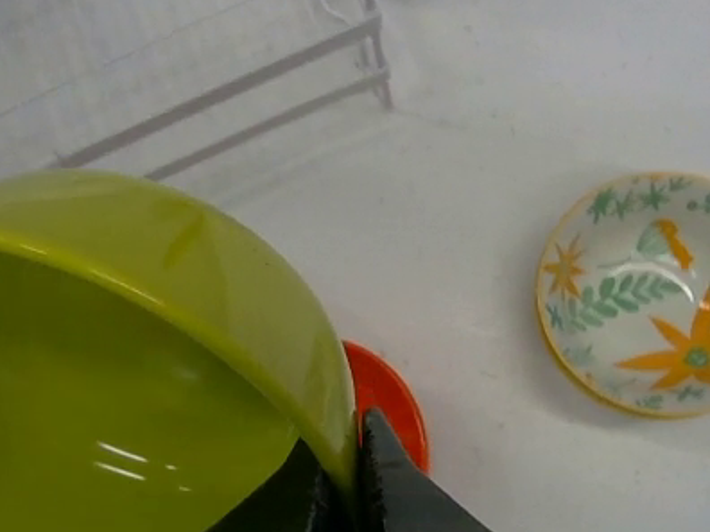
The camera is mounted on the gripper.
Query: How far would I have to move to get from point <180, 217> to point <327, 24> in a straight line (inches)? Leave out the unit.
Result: 14.8
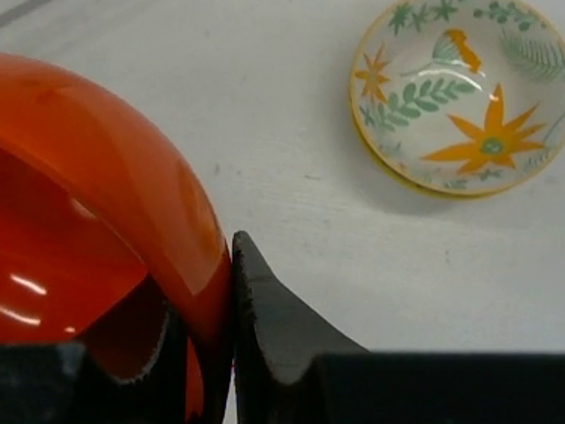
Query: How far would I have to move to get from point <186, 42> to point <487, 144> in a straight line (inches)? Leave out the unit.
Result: 8.0
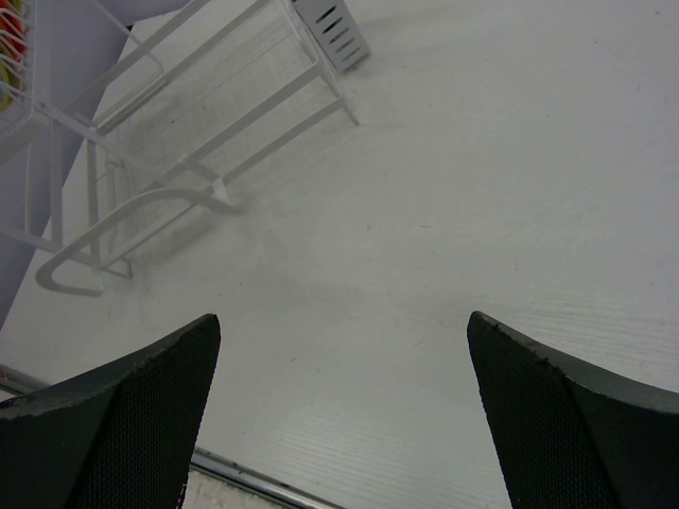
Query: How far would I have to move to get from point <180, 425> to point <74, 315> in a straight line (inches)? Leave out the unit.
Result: 24.7
